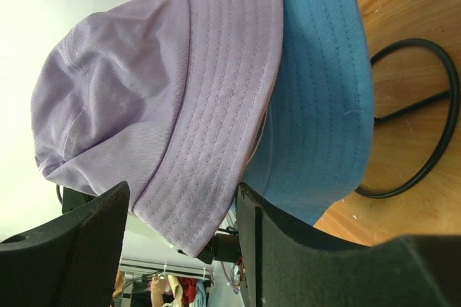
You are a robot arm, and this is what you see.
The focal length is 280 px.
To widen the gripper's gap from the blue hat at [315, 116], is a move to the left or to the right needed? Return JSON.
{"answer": "left"}
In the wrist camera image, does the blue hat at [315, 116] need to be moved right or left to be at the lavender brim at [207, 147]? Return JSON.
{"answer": "left"}
